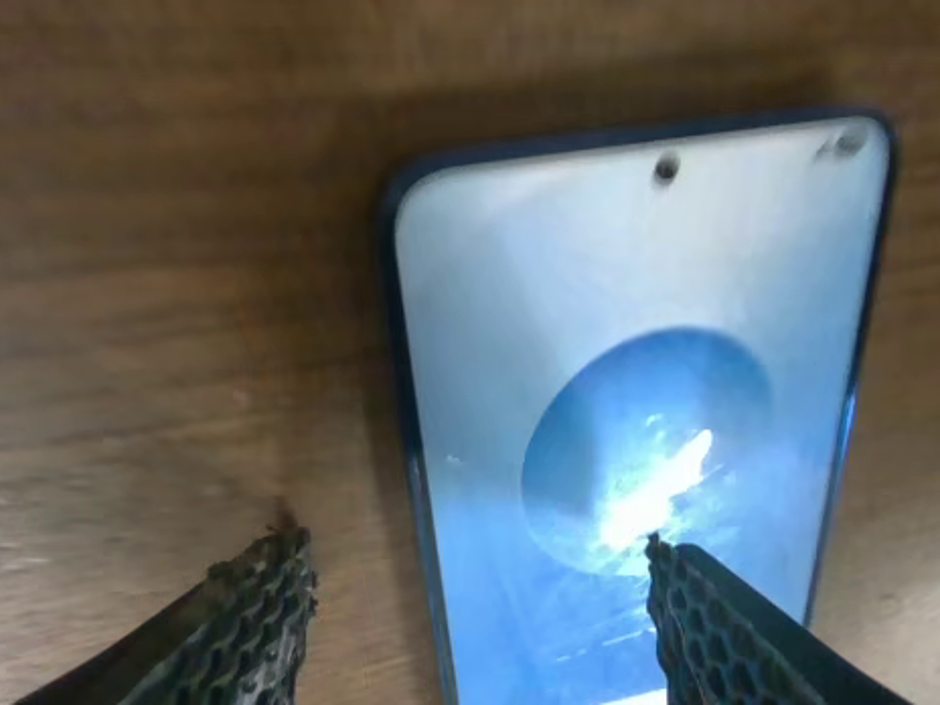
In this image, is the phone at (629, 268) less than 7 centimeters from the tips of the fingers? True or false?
true
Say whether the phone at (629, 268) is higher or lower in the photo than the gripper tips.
higher
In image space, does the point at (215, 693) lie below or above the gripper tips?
below
